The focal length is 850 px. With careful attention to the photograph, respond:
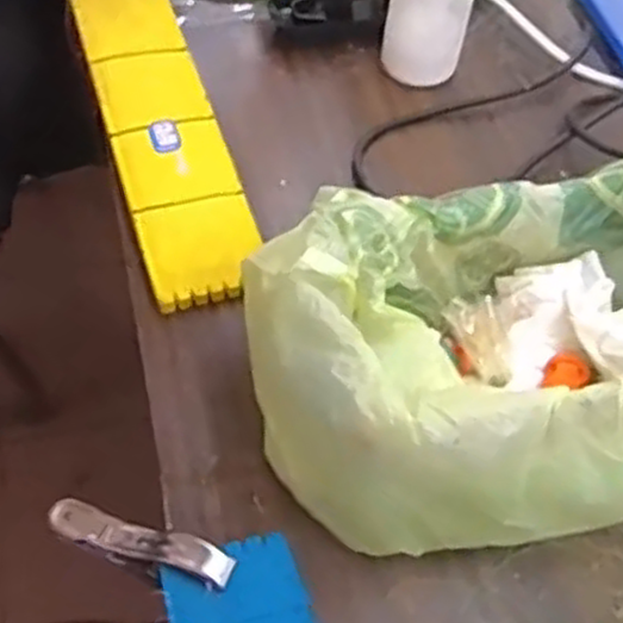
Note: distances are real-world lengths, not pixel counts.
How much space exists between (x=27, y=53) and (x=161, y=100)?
1.179 feet

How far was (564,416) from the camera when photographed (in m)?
0.425

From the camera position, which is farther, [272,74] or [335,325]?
[272,74]

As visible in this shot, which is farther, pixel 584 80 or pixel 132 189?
pixel 584 80

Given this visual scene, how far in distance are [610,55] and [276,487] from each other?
0.467 metres

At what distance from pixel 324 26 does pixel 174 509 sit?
0.429 metres

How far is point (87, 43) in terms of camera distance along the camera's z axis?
68.6cm

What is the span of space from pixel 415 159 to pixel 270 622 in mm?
377

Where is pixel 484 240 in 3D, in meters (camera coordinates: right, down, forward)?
(0.096, -0.040, 0.487)

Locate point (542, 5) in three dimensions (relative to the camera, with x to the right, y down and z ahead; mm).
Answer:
(201, -268, 772)

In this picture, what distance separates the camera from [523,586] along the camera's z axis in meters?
0.470

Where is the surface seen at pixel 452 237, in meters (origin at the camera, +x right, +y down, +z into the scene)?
(0.077, -0.040, 0.476)

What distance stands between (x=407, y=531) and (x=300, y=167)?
0.296 meters

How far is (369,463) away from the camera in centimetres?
41.5

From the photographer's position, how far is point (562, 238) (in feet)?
1.638

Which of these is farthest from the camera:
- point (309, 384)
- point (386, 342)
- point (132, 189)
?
point (132, 189)

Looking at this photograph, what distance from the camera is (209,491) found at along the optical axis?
0.482m

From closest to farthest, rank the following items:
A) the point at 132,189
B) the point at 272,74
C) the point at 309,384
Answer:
the point at 309,384 → the point at 132,189 → the point at 272,74

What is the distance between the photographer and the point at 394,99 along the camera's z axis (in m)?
0.687

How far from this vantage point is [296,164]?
2.093 ft

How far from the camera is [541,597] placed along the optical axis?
18.37 inches

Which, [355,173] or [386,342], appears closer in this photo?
[386,342]

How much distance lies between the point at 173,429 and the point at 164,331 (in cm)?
7.5
